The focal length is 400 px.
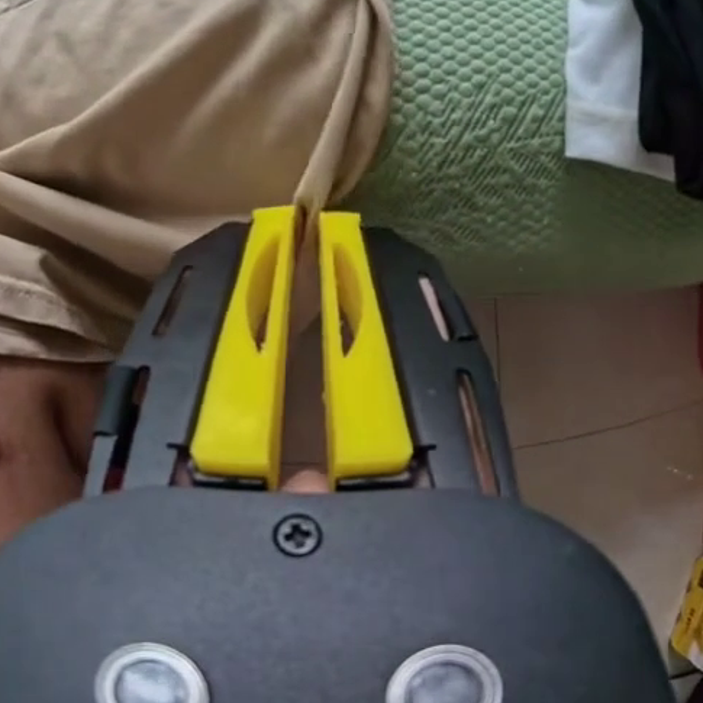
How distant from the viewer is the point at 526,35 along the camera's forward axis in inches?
5.11

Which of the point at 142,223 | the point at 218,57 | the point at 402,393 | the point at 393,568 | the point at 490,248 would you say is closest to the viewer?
the point at 393,568

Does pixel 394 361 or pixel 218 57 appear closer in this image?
pixel 394 361

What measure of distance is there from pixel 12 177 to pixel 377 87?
0.18 m

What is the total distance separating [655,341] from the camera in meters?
0.62

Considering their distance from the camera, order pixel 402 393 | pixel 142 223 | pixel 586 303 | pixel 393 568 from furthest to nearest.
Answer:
pixel 586 303, pixel 142 223, pixel 402 393, pixel 393 568

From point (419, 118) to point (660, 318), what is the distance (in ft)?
2.36

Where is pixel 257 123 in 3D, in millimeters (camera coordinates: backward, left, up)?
(-136, 37, 87)

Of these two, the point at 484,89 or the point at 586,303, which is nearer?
the point at 484,89

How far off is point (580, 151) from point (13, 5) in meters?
0.32

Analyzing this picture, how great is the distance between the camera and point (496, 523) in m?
0.06

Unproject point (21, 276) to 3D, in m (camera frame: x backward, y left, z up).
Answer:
(-0.152, 0.158, 0.025)

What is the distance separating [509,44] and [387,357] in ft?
0.49

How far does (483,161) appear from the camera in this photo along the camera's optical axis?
0.499 feet

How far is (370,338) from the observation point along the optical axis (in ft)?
0.27

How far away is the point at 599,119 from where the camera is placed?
130 millimetres

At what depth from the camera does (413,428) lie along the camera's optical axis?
0.239 ft

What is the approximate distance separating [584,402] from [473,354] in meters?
0.66

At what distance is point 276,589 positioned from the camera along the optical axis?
5.0 cm

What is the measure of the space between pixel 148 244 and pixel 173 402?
0.11 meters

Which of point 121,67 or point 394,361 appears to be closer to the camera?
point 394,361

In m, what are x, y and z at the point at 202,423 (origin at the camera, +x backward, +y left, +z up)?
(-0.069, 0.026, -0.014)

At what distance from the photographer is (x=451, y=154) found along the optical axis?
149 mm
